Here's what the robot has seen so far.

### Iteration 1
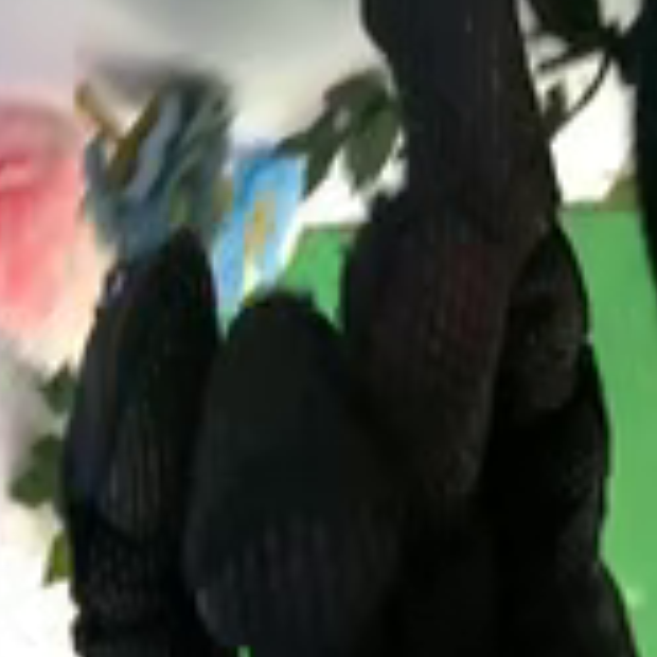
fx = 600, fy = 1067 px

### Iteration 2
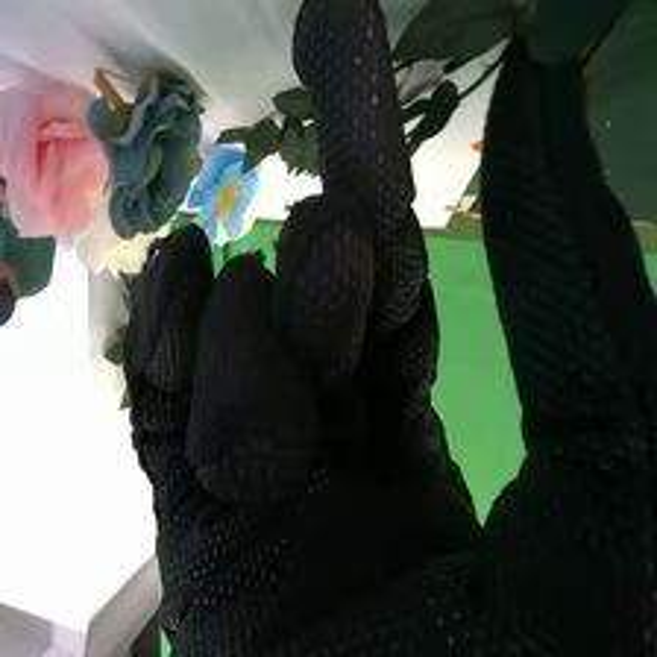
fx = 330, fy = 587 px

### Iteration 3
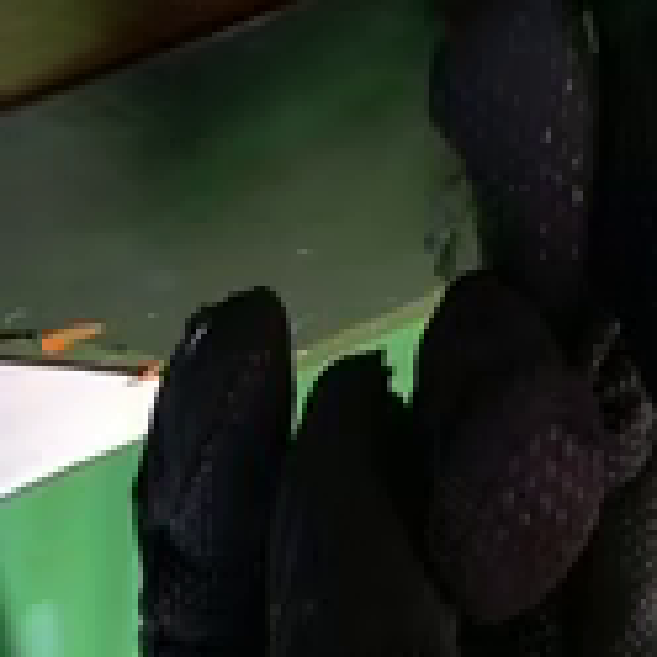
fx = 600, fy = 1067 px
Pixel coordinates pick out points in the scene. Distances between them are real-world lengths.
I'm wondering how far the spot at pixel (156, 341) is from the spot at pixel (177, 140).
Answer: Roughly 0.104 m
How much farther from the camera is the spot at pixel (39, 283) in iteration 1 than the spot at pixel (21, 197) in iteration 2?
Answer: 0.055 m
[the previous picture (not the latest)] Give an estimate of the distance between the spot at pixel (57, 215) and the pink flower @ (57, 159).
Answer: Roughly 0.013 m
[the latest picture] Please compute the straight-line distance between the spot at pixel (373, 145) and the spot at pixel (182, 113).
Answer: Roughly 0.042 m
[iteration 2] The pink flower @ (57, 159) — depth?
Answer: Roughly 0.127 m
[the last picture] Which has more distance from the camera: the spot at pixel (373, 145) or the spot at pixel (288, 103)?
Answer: The spot at pixel (373, 145)
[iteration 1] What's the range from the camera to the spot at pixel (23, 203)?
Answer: Roughly 0.169 m
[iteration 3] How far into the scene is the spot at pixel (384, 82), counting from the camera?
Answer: Roughly 0.094 m
